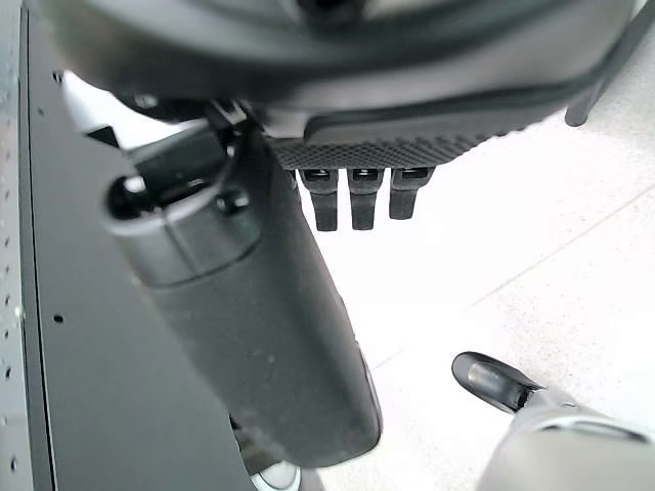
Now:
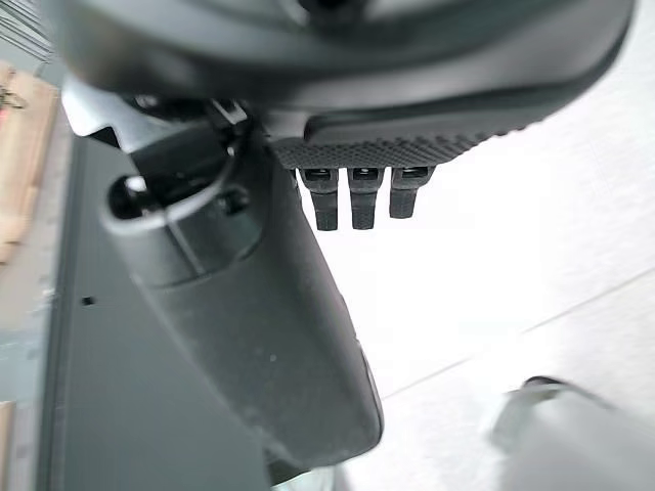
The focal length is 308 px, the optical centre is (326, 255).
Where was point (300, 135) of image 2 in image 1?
on the gripper
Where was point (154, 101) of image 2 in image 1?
on the gripper
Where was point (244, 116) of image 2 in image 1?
on the gripper
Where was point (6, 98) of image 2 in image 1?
out of view
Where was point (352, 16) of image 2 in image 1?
on the gripper
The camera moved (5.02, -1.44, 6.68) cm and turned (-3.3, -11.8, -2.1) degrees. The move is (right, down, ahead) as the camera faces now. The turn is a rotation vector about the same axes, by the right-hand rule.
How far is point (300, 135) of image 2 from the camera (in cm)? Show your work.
Same point in image 1: it moves with the camera, so can't triangulate
Depth by eye ~ 6.5 cm
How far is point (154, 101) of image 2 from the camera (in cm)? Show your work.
Same point in image 1: it moves with the camera, so can't triangulate
Depth by eye ~ 5.4 cm
